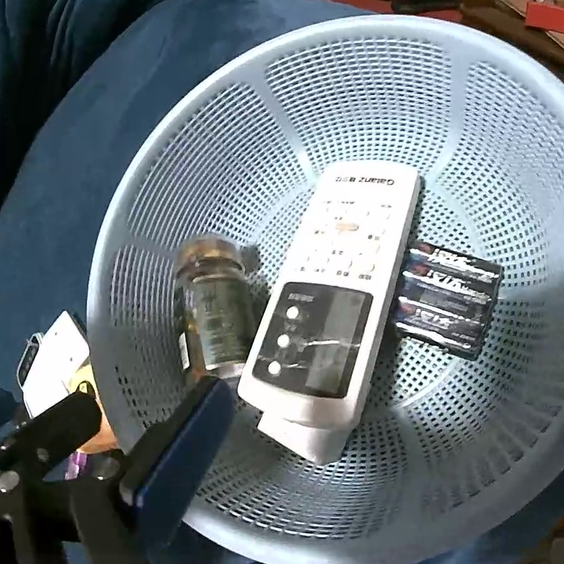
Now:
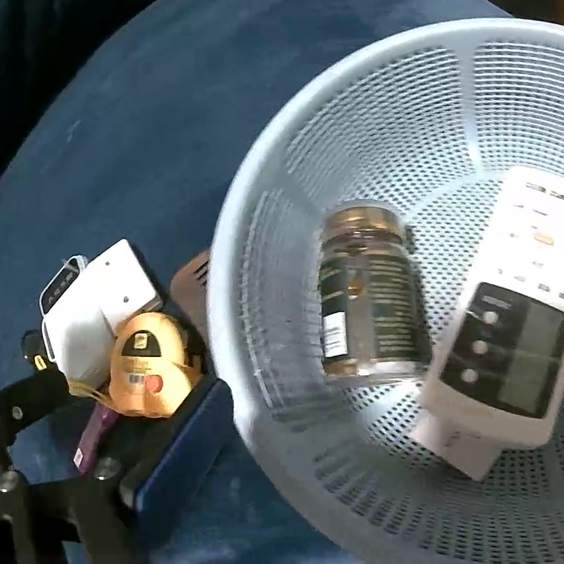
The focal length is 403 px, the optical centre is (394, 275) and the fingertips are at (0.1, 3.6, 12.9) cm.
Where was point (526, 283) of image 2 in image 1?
[326, 272]
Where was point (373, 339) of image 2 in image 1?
[206, 350]
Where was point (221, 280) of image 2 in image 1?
[95, 329]
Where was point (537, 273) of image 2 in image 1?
[337, 261]
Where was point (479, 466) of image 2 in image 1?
[314, 451]
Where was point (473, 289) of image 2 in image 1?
[280, 290]
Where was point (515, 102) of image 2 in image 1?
[324, 104]
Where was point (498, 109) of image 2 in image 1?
[312, 116]
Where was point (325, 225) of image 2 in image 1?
[176, 264]
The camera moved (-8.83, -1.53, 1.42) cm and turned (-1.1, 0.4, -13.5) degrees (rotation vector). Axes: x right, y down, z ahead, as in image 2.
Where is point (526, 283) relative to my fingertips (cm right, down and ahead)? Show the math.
Match in image 1: (326, 272)
Lens distortion: small
Without the rotation = (326, 272) rotated by (1.1, -0.4, 13.5) degrees = (327, 248)
Parallax in x = 327 - 526 = -199 px
Pixels from centre = 327 - 394 = -67 px
Depth = (focal length * move right - pixels from centre * move ahead) / parallax = (403 * (-8.83) - (-67) * 1.42) / (-199) = (-3558.49 - (-95.14)) / (-199) = -3463.35 / (-199) = 17.4 cm
Right of the camera ≈ 5.9 cm
Down from the camera ≈ 0.4 cm
From the fingertips = (right, down, depth) - fingertips = (5.9, 0.4, 17.4) - (0.1, 3.6, 12.9) = (5.8, -3.2, 4.5) cm
Between the fingers? no
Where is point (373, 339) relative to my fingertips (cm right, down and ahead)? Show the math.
Match in image 1: (206, 350)
Lens distortion: too large to triangulate
Depth by eye ≈ 16.3 cm
Right of the camera = (x - centre x) * depth / focal length = (373 - 394) * 16.3 / 403 = -0.8 cm
Down from the camera = (y - centre y) * depth / focal length = (339 - 275) * 16.3 / 403 = 2.6 cm
From the fingertips = (right, down, depth) - fingertips = (-0.8, 2.6, 16.3) - (0.1, 3.6, 12.9) = (-0.9, -1.0, 3.4) cm
Between the fingers? no
